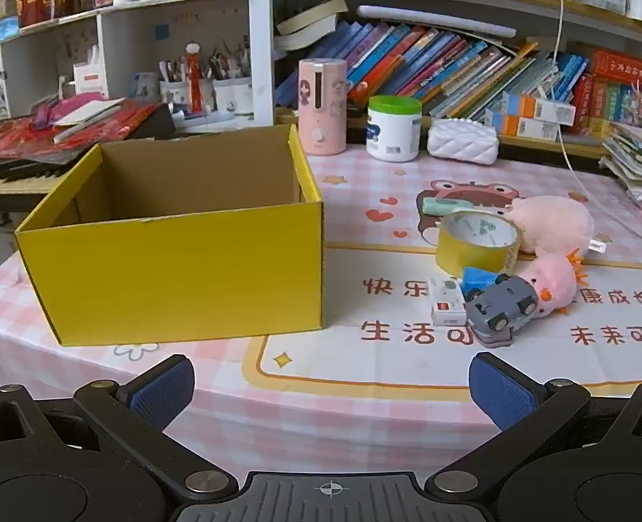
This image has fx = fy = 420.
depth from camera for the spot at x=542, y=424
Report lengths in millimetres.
70 mm
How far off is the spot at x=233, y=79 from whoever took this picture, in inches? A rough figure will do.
36 in
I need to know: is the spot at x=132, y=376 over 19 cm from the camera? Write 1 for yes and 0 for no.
1
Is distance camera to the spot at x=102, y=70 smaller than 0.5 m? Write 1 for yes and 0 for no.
0
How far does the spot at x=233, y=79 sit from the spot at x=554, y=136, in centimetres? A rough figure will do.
71 cm
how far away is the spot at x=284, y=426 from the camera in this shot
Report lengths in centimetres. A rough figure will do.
30 cm
